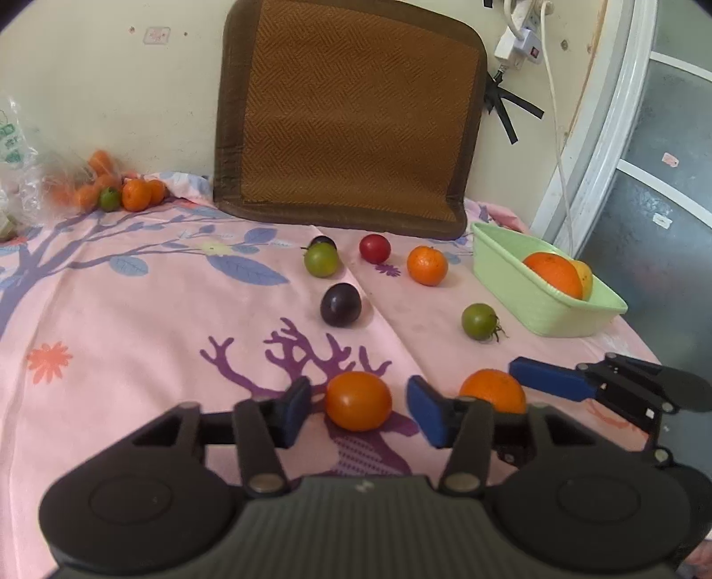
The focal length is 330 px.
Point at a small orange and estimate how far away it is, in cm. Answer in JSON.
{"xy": [426, 262], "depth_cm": 29.1}
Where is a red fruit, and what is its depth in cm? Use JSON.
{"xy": [374, 248], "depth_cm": 30.4}
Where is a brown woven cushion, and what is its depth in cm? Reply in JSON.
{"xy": [349, 107], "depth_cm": 37.7}
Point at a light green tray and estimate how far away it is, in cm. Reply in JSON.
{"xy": [550, 312], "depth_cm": 26.0}
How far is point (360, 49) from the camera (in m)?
0.329
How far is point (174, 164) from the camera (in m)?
0.352
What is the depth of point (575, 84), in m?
0.459
